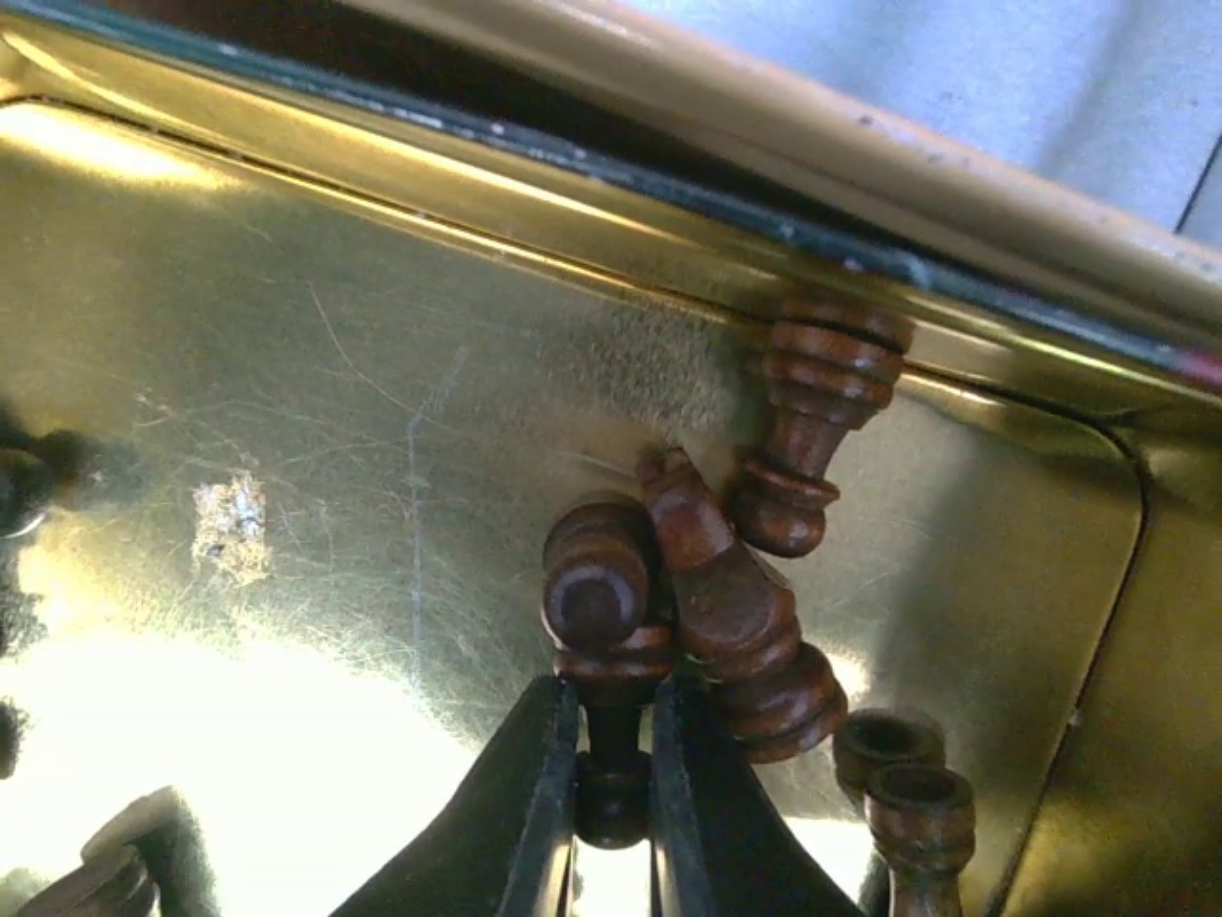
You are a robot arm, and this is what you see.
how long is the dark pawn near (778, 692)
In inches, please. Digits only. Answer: 1.6
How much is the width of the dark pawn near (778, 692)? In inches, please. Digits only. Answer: 0.5
